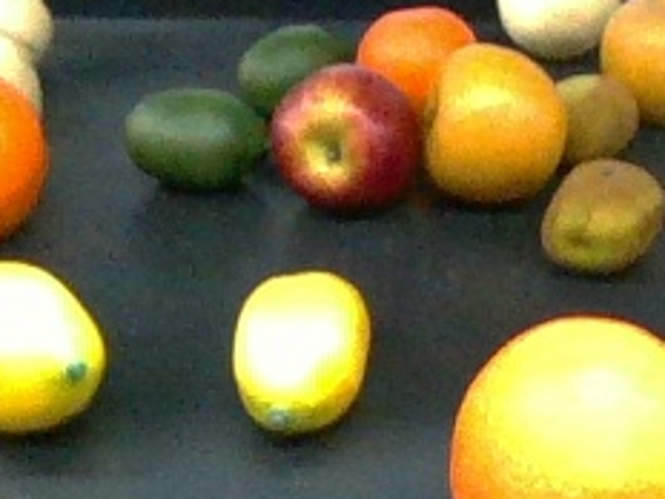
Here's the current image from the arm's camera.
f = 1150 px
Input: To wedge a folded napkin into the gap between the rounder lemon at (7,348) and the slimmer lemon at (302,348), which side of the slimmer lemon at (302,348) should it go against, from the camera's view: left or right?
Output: left
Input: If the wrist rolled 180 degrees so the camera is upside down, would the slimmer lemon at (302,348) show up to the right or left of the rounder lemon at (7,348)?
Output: left
